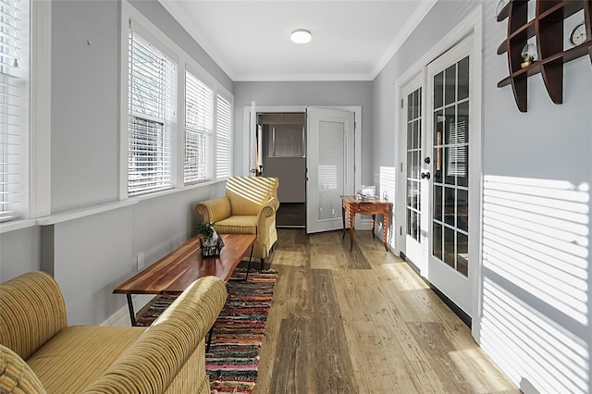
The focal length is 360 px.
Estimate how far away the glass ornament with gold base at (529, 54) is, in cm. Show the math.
Endpoints: (528, 43), (528, 66)
Actual span ~ 10.7 cm
Apparent span = 66 - 43 = 23 px
Distance from the camera = focal length * actual span / apparent span = 360 * 10.7 / 23 = 167.5 cm
